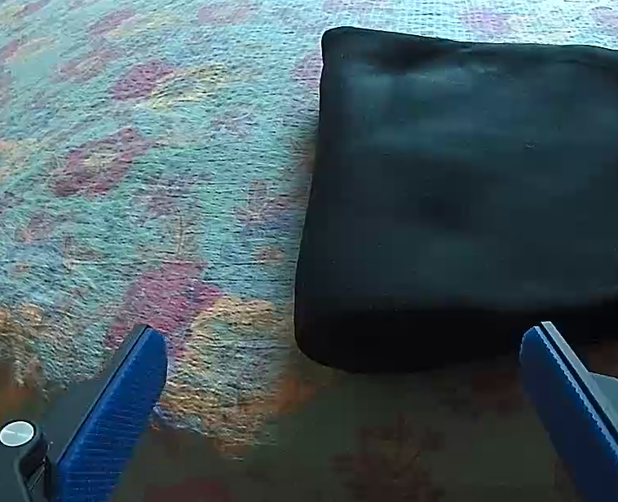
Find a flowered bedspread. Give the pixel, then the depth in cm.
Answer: (x=55, y=138), 34.9 cm
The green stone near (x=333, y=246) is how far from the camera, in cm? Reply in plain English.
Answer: There isn't a green stone in this view.
